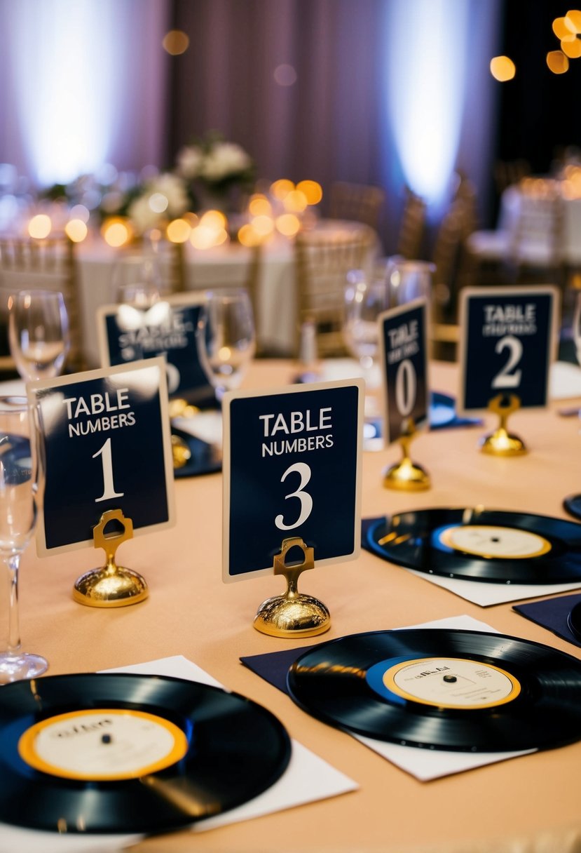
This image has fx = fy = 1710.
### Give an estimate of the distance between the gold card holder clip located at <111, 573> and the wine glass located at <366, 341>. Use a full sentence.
The distance separating the gold card holder clip located at <111, 573> and the wine glass located at <366, 341> is roughly 57.1 centimeters.

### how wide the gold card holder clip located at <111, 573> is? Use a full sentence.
Edge to edge, the gold card holder clip located at <111, 573> spans 4.4 centimeters.

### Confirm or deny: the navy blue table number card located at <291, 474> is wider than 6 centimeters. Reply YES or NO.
YES

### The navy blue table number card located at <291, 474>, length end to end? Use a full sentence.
The estimate for the length of the navy blue table number card located at <291, 474> is 12.8 centimeters.

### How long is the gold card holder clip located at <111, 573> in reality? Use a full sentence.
The estimate for the length of the gold card holder clip located at <111, 573> is 6.5 centimeters.

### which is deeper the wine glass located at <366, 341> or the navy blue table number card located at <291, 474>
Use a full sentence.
Between the wine glass located at <366, 341> and the navy blue table number card located at <291, 474>, the greater distance from the camera belongs to the wine glass.

